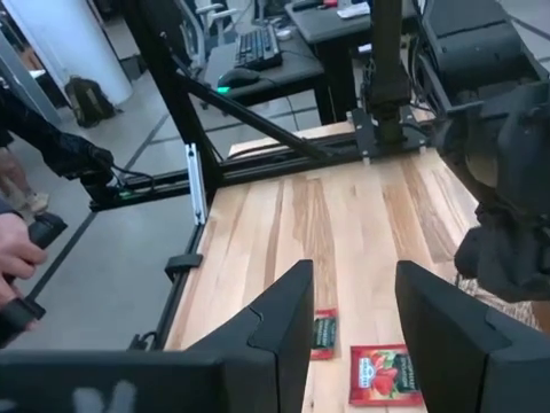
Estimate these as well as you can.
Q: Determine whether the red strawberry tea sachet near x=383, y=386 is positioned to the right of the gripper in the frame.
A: Yes.
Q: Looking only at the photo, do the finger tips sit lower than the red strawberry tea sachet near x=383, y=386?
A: No.
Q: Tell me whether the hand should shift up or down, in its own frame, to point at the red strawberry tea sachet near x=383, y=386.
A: Down.
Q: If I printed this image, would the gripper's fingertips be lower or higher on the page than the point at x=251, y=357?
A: Higher.
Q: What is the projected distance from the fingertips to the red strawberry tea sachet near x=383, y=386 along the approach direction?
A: 19.5 centimeters.
